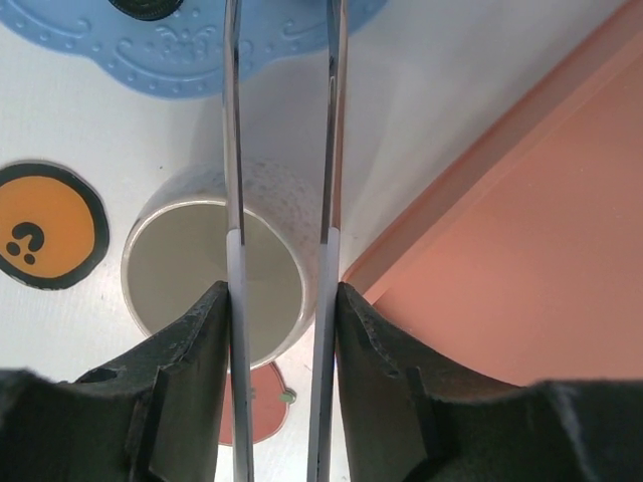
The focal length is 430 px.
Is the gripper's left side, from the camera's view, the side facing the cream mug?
yes
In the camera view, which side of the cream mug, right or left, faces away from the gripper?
left
